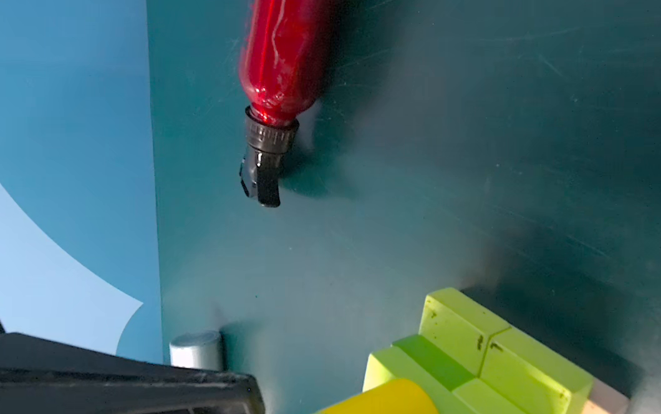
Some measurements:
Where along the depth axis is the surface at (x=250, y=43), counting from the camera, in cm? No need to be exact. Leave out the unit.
23

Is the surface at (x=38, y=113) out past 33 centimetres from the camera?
Yes.

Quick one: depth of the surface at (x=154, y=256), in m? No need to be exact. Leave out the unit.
0.69

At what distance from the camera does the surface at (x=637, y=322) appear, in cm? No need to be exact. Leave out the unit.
12

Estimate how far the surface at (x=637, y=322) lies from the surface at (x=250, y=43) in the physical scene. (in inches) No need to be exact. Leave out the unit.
8

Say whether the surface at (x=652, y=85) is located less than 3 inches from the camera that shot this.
No.

